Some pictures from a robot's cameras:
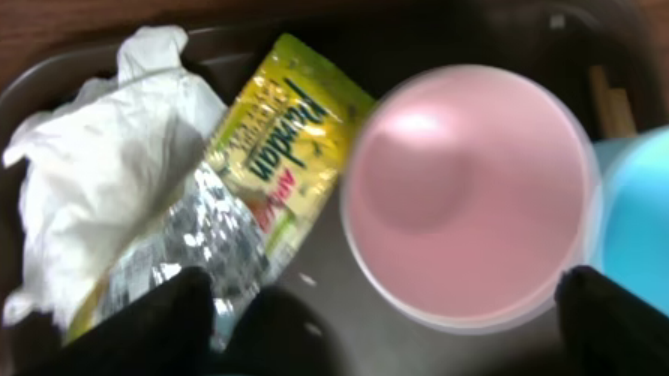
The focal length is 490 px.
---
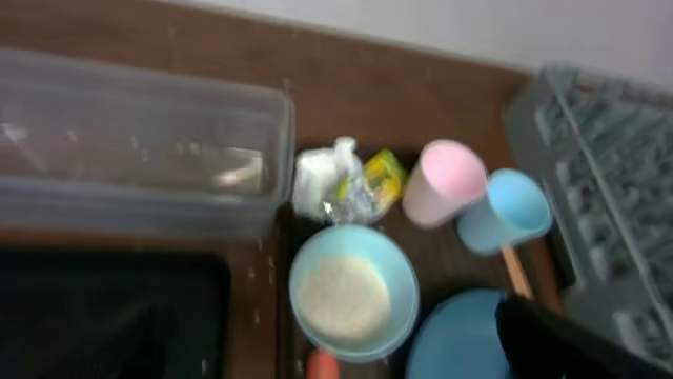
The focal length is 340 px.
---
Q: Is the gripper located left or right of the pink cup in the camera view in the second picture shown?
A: left
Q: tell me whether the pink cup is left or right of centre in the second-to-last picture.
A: right
